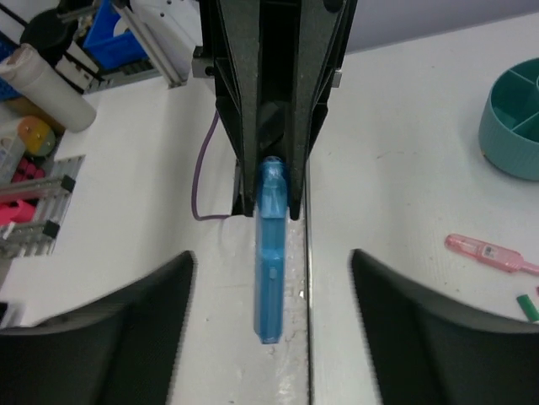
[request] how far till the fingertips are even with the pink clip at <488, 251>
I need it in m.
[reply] 0.143 m along the approach axis.
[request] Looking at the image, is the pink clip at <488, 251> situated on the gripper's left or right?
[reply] Right, as far as I can tell.
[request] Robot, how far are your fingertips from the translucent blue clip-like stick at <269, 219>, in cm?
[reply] Roughly 2.6 cm.
